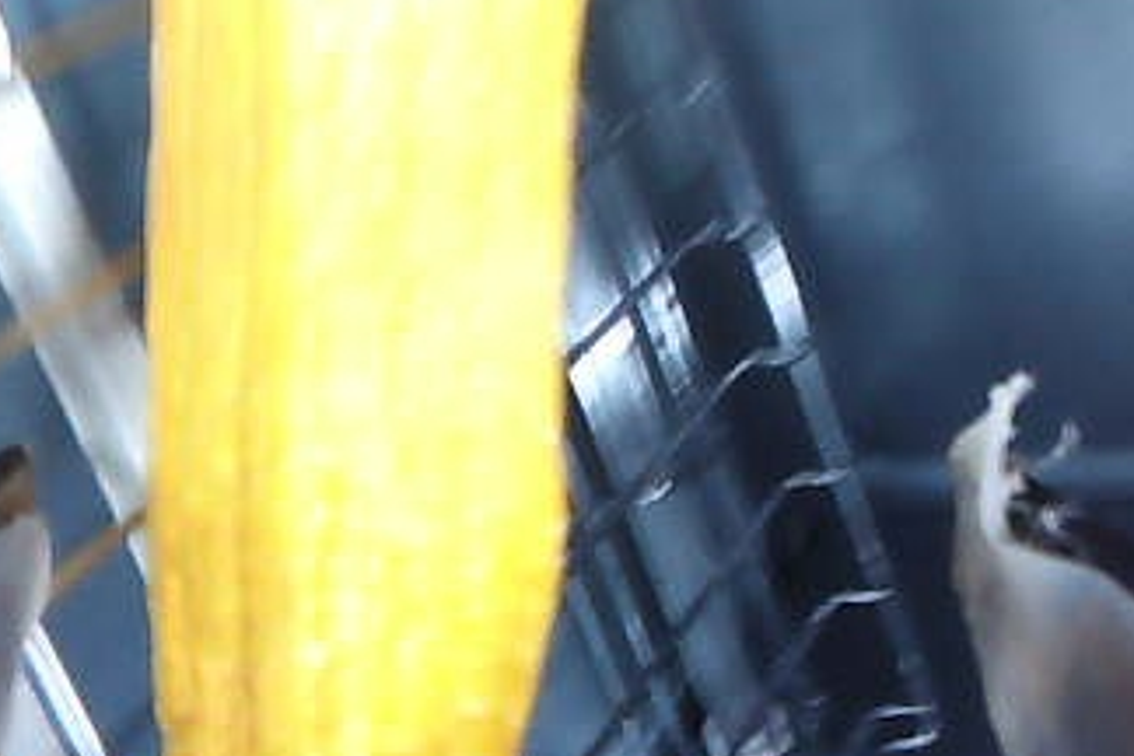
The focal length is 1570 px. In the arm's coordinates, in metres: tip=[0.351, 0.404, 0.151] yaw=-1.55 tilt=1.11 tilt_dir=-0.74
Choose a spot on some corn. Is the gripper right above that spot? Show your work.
Corn: at (369, 302)
Spot straight below the gripper: (213, 521)
Gap right in the picture ≈ 0.003 m
Gap up in the picture ≈ 0.020 m
Picture right, in the arm's axes = (cos(yaw), sin(yaw)) = (cos(-1.55), sin(-1.55)) = (0.021, -1.000)
Picture up, in the arm's axes = (-sin(yaw), cos(yaw)) = (1.000, 0.021)
Move = gap right × picture right + gap up × picture up = 0.003 × (0.021, -1.000) + 0.020 × (1.000, 0.021) = (0.020, -0.003) m
Target = tip + move = (0.351, 0.404) + (0.020, -0.003) = (0.371, 0.401) m
Distance to move = √(0.020² + (-0.003)²) = 0.02022 m
Lined up (within 0.02 m)? 0.02022 ≥ 0.02, so no
